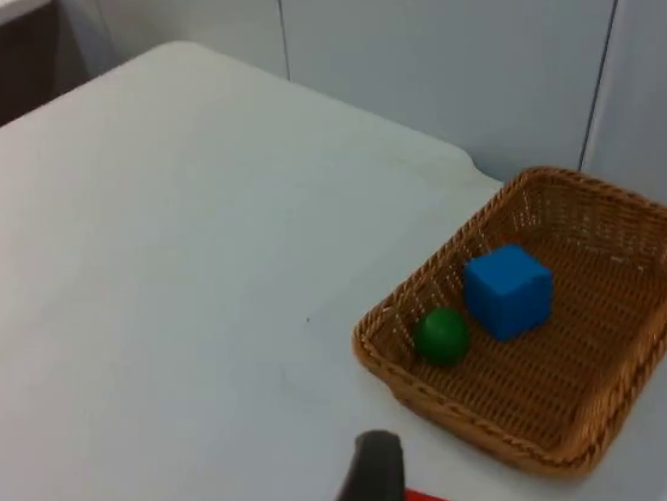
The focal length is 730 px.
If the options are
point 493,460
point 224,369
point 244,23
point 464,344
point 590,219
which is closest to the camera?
point 493,460

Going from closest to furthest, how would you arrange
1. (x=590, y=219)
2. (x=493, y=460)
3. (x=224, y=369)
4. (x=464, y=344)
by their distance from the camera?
(x=493, y=460) → (x=464, y=344) → (x=224, y=369) → (x=590, y=219)

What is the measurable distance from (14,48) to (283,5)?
2.193ft

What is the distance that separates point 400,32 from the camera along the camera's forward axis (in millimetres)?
797

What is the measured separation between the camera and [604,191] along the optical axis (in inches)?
25.54

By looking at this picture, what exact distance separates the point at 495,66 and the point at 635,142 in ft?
0.509

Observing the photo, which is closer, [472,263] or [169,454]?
[169,454]

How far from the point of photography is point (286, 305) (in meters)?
0.661

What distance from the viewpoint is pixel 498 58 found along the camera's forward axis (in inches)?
28.78

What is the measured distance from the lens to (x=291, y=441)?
55.0 cm

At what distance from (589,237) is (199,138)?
18.10 inches

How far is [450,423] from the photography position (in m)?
0.488

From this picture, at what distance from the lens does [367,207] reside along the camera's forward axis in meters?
0.759

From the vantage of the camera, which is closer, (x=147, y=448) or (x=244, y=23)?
(x=147, y=448)

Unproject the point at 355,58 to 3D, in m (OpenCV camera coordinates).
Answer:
(0.025, -0.223, 0.864)

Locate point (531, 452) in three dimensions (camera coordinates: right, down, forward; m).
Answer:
(0.127, 0.130, 0.463)

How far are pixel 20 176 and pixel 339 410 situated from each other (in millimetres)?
487

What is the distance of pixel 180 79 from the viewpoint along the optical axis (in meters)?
0.985

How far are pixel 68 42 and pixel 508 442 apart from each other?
1.119m

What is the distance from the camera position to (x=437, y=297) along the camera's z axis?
59.9 centimetres

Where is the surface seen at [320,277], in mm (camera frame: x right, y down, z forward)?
(-12, 25, 685)

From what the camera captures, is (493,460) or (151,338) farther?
(151,338)

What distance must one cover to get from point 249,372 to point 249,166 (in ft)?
0.981
